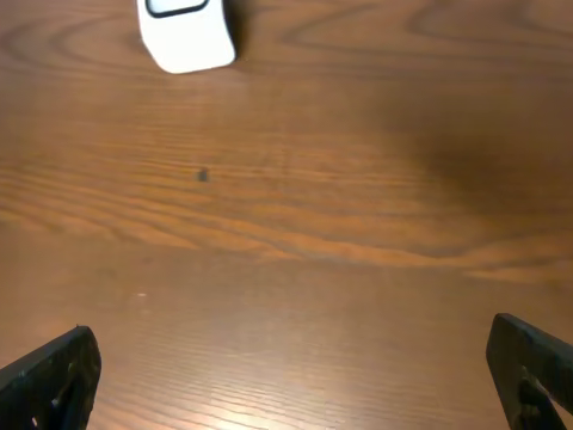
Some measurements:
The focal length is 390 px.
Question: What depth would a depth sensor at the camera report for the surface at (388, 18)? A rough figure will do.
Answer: Roughly 41 cm.

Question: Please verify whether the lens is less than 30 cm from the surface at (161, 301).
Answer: Nope.

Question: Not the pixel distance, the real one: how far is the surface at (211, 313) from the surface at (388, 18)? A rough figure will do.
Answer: Roughly 36 cm.

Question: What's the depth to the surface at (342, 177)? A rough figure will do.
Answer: Roughly 38 cm.

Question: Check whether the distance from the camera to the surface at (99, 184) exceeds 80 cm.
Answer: Nope.

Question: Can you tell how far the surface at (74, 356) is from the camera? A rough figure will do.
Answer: Roughly 9 cm.

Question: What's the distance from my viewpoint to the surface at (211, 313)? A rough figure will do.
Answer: Roughly 37 cm.

